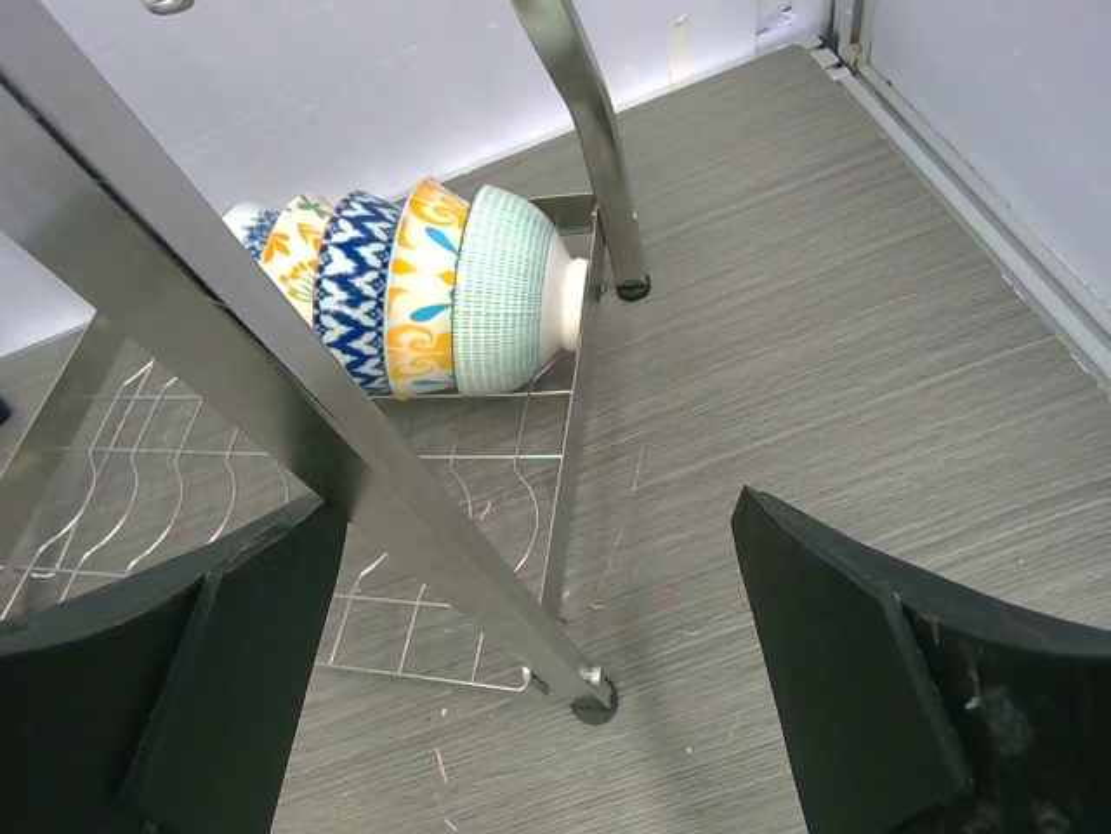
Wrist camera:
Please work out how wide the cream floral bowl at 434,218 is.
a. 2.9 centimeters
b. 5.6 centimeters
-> a.
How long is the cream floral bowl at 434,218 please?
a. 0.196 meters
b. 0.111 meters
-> b.
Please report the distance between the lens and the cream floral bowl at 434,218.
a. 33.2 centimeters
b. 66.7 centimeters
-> a.
